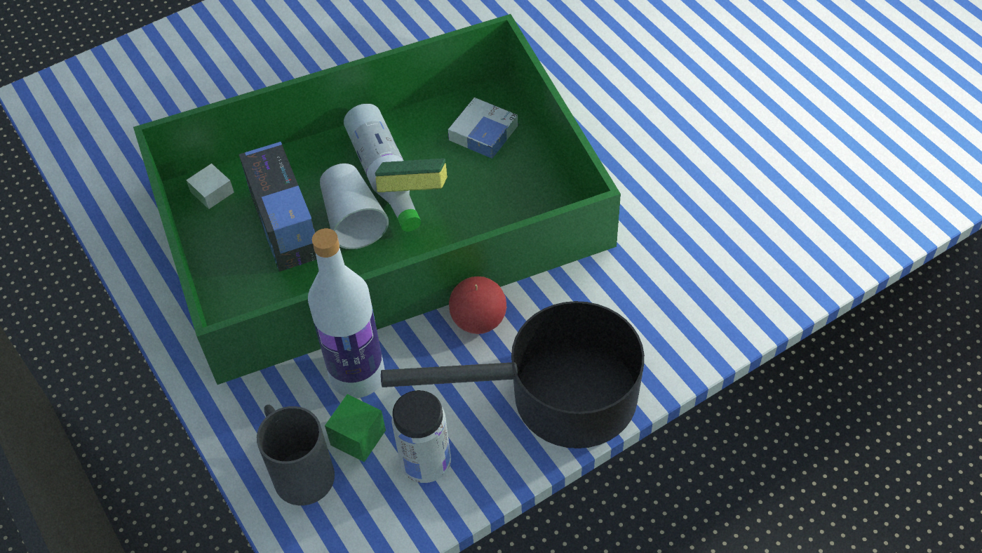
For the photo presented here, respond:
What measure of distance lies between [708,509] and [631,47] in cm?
97.1

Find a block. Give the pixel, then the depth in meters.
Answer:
[210,186], 1.814 meters

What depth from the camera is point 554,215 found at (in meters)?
1.643

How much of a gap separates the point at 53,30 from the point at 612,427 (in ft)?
7.936

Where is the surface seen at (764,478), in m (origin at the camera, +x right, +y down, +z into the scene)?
(0.559, 0.413, 2.460)

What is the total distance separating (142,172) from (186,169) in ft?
0.250

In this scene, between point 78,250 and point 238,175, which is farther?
point 78,250

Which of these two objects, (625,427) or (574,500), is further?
(574,500)

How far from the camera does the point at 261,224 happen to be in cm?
179.2

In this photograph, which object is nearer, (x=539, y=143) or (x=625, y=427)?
(x=625, y=427)

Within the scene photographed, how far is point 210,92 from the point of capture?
6.481 ft

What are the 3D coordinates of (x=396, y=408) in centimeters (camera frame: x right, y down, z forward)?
(-11.4, 16.0, 145.9)

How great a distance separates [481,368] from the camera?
60.01 inches

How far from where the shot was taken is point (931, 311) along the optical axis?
2.686m

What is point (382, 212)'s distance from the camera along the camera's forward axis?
172.7 cm

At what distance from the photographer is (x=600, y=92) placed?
6.375ft

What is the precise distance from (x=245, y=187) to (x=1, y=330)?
79.3 cm

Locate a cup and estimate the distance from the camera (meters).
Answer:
[348, 200], 1.718 meters

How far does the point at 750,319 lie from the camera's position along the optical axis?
65.95 inches
